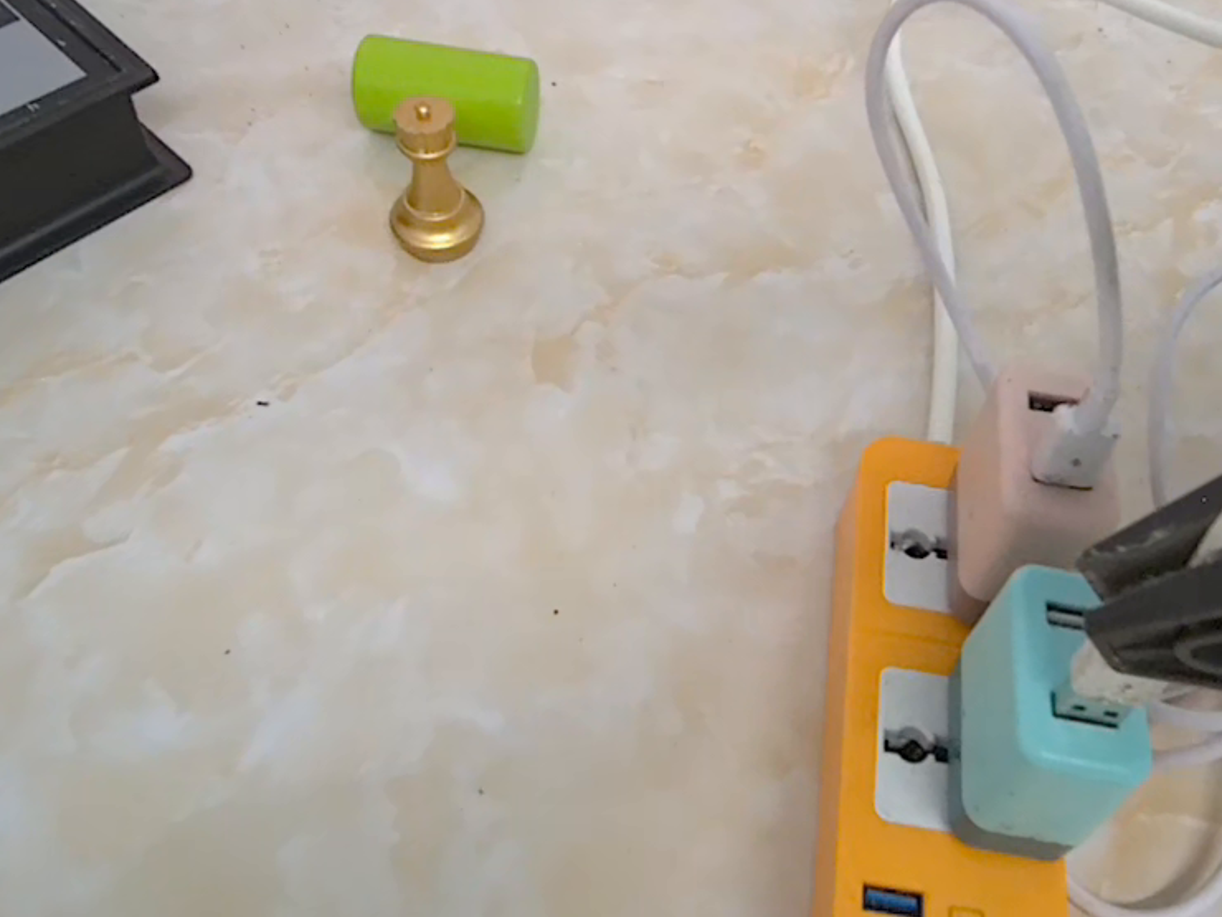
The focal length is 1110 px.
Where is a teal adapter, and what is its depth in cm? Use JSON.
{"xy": [1052, 750], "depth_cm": 19.8}
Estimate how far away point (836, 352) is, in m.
0.350
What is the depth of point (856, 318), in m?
0.359
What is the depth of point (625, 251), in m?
0.366
